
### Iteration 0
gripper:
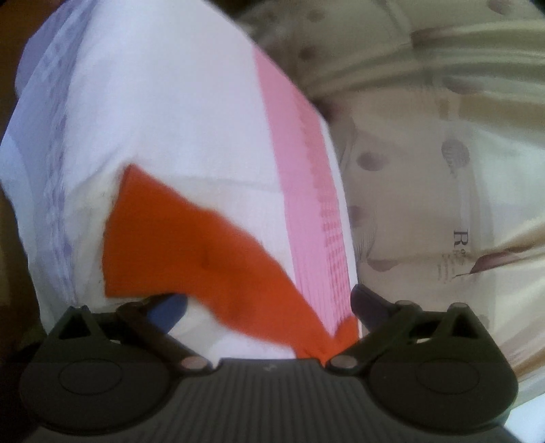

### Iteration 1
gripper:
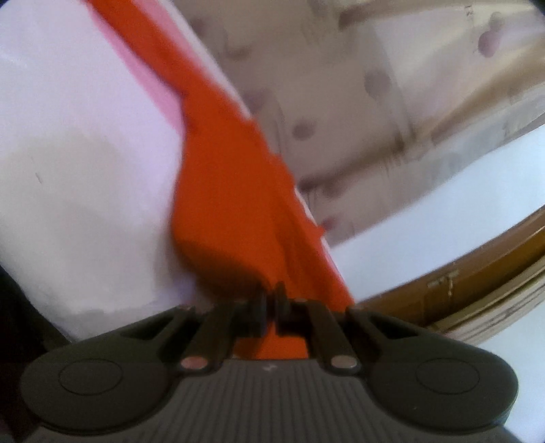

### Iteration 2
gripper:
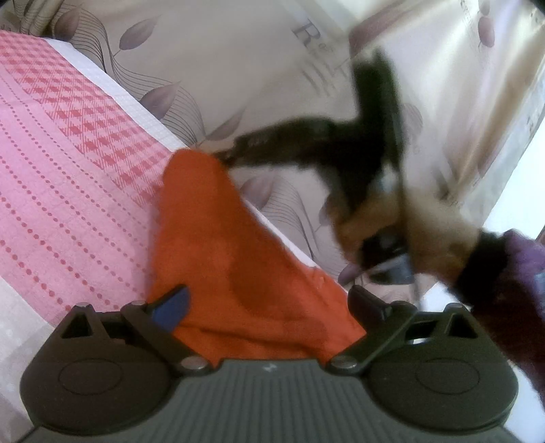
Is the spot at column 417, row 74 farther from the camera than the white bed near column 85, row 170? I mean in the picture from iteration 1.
yes

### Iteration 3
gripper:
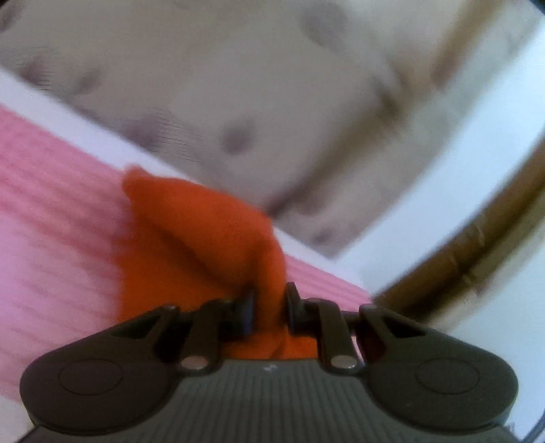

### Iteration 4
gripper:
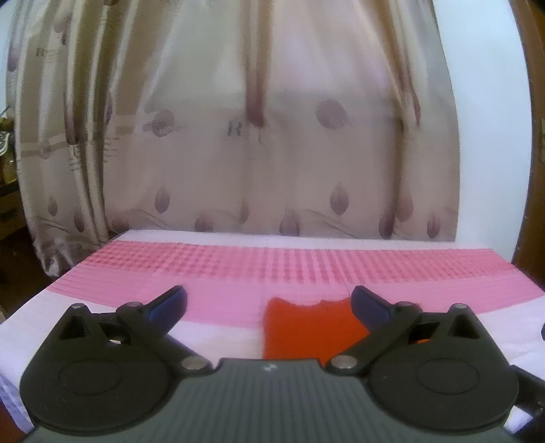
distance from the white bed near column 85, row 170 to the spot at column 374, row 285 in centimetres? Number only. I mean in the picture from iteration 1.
102.3
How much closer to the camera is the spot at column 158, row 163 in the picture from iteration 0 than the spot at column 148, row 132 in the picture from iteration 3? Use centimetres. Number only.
15.8
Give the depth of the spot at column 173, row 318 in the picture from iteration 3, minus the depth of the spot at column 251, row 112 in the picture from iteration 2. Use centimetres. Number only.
-30.0
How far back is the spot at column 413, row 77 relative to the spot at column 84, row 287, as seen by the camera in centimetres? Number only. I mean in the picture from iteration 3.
17.8
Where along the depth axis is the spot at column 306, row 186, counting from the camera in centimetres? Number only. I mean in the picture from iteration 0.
43.2
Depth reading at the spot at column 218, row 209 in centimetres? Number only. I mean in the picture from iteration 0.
23.2
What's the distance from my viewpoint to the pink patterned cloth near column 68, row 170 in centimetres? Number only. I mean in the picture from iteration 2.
14.6
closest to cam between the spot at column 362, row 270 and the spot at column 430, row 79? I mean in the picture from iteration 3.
spot at column 430, row 79
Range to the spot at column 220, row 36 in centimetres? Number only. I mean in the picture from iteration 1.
46.1
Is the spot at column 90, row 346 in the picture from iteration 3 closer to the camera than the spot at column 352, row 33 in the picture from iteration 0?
yes
